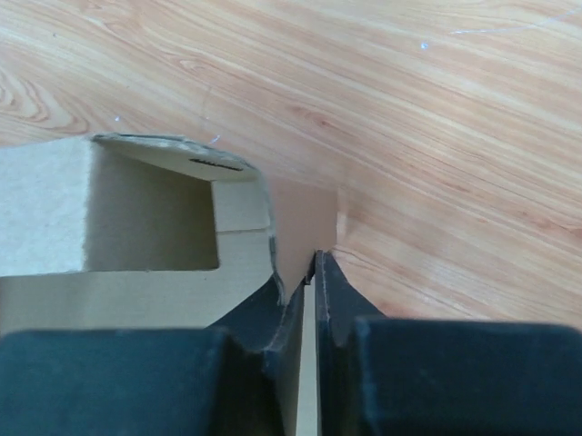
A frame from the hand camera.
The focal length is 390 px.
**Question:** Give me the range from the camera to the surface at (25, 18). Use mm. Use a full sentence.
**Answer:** The surface at (25, 18) has a depth from the camera of 251 mm.

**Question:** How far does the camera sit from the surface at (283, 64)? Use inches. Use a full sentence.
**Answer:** From where the picture was taken, the surface at (283, 64) is about 8.6 in away.

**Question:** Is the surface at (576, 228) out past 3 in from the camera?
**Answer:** yes

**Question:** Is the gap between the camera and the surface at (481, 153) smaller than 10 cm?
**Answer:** no

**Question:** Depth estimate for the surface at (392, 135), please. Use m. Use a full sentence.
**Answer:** Along the camera's viewing axis, the surface at (392, 135) is 0.207 m out.

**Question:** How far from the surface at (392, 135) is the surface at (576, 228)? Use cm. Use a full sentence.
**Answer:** From the surface at (576, 228) to the surface at (392, 135) it is 10.5 cm.

